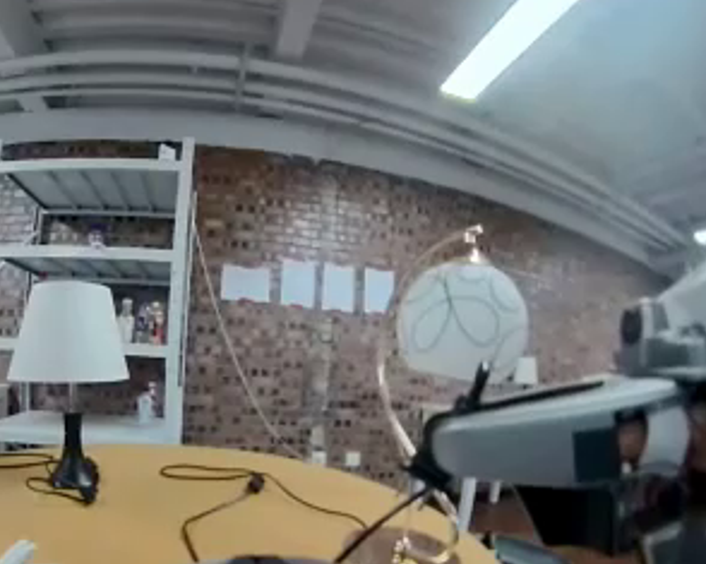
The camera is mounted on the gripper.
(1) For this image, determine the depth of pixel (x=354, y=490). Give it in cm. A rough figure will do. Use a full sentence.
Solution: In camera coordinates, pixel (x=354, y=490) has a depth of 62 cm.
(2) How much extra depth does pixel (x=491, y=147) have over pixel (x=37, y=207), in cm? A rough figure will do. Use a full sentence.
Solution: Along the viewing axis, pixel (x=491, y=147) lies beyond pixel (x=37, y=207) by 89 cm.
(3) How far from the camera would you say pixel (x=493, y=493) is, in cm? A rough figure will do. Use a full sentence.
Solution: From the lens, pixel (x=493, y=493) is about 245 cm away.
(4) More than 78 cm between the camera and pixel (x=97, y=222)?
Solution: Yes
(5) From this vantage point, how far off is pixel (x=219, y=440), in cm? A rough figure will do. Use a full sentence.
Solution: In this image, the depth of pixel (x=219, y=440) is roughly 176 cm.
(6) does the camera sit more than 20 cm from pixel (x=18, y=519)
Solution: Yes
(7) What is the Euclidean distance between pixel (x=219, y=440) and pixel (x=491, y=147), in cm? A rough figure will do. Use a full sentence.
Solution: Measured point to point, pixel (x=219, y=440) and pixel (x=491, y=147) are 251 cm apart.
